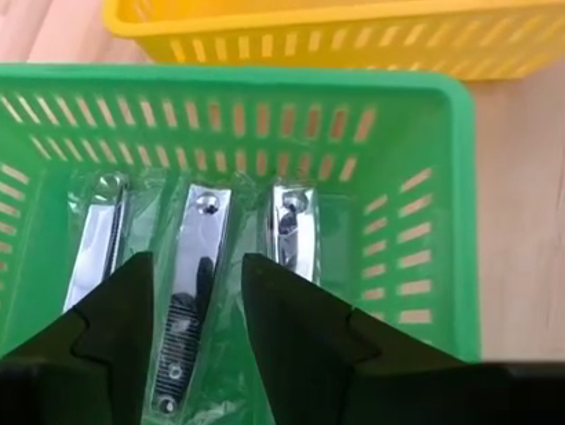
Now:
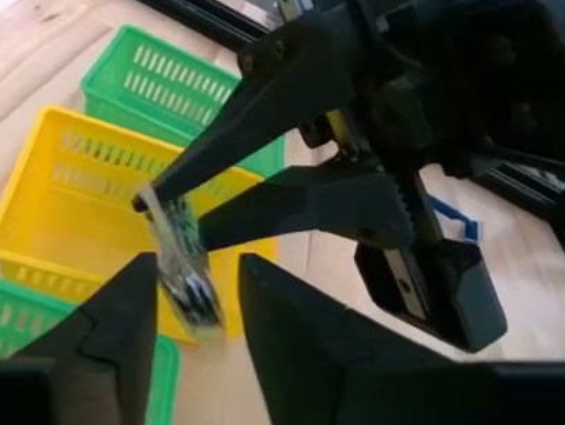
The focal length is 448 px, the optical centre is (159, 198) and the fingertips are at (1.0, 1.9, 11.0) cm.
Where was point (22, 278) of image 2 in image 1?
[181, 54]
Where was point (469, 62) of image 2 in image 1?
out of view
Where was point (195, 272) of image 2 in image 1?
out of view
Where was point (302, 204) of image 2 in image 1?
out of view
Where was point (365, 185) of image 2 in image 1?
out of view
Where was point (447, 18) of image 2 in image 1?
out of view
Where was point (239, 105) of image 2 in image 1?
out of view
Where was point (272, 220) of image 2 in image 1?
out of view
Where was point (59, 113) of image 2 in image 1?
out of view
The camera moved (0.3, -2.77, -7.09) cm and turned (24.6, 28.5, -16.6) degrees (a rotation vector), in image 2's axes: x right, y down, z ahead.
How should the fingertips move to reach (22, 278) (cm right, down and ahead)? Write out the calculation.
Same point in image 1: (181, 54)
Lens distortion: small
Corrected for the turn = (181, 54) rotated by (-24.6, -28.5, 16.6) degrees = (-37, 227)
Parallax in x = -37 − 22 = -59 px
Pixels from centre = -37 − 159 = -196 px
Depth = (focal length × move right − pixels from centre × move ahead) ÷ parallax = (448 × 0.3 − (-196) × (-7.09)) ÷ (-59) = (134.4 − 1389.64) ÷ (-59) = -1255.24 ÷ (-59) = 21.3 cm
Right of the camera = (x − centre x) × depth ÷ focal length = (22 − 159) × 21.3 ÷ 448 = -6.5 cm
Down from the camera = (y − centre y) × depth ÷ focal length = (278 − 198) × 21.3 ÷ 448 = 3.8 cm
Offset = (right, down, depth) − fingertips = (-6.5, 3.8, 21.3) − (1.0, 1.9, 11.0) = (-7.5, 1.9, 10.3) cm
Between the fingers? no
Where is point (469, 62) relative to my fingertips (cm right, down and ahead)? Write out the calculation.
Same point in image 1: out of view, so can't triangulate
Depth ≈ 12.9 cm
Right of the camera = (x − centre x) × depth ÷ focal length = (469 − 159) × 12.9 ÷ 448 = 8.9 cm
Down from the camera = (y − centre y) × depth ÷ focal length = (62 − 198) × 12.9 ÷ 448 = -3.9 cm
Offset = (right, down, depth) − fingertips = (8.9, -3.9, 12.9) − (1.0, 1.9, 11.0) = (7.9, -5.8, 1.9) cm
Between the fingers? no
